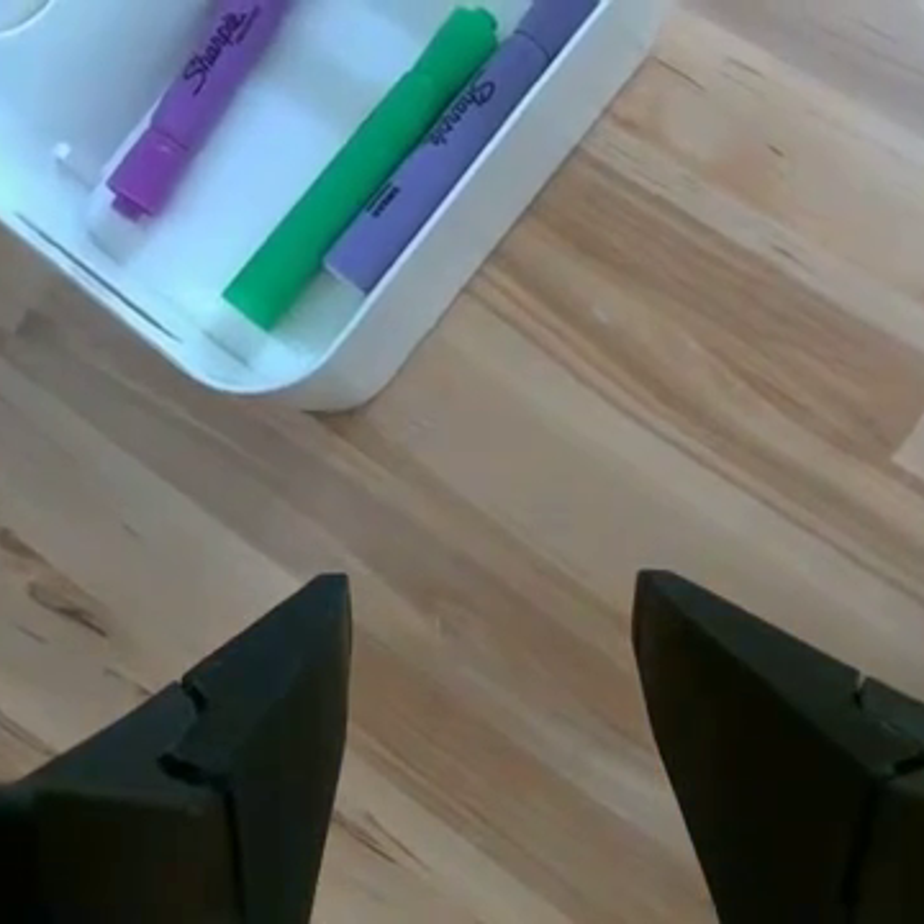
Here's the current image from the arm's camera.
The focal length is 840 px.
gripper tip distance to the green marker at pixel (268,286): 17.1 centimeters
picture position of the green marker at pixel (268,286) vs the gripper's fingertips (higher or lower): higher
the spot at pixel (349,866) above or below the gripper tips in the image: below
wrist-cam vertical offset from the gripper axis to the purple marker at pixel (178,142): up: 5.8 centimeters
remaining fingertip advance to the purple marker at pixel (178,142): 18.9 centimeters
